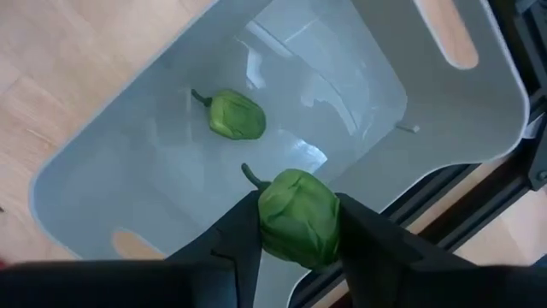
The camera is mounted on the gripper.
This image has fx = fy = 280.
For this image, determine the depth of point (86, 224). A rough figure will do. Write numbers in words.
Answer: five inches
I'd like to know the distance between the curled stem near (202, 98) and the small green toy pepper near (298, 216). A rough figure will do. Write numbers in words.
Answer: five inches
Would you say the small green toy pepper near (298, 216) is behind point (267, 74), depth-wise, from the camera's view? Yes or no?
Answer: no
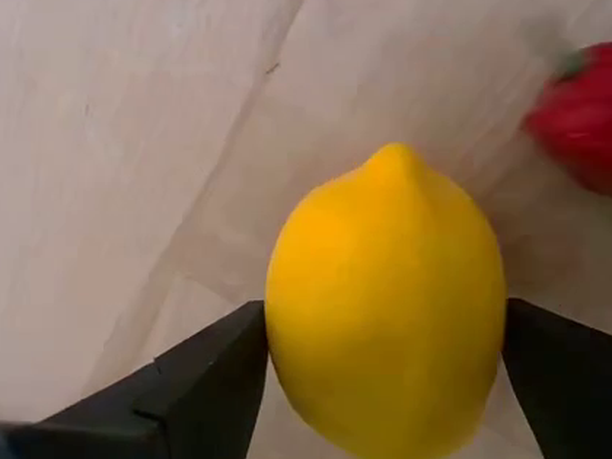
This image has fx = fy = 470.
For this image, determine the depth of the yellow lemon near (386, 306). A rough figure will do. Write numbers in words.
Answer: three inches
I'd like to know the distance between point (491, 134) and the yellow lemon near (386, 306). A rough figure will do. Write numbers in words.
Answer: two inches
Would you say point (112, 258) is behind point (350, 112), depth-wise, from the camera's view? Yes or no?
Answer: yes
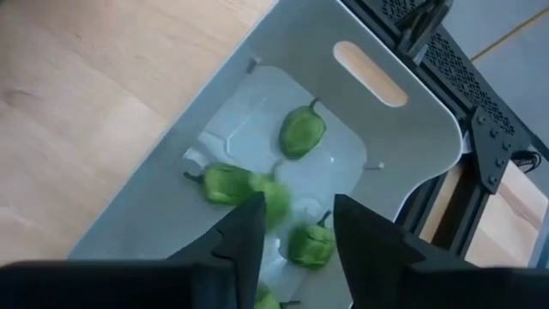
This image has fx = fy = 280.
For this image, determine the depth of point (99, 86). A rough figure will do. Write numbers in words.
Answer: seven inches
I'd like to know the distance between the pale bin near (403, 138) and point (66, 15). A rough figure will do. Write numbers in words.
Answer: nine inches
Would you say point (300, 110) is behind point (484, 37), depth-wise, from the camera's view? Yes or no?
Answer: no
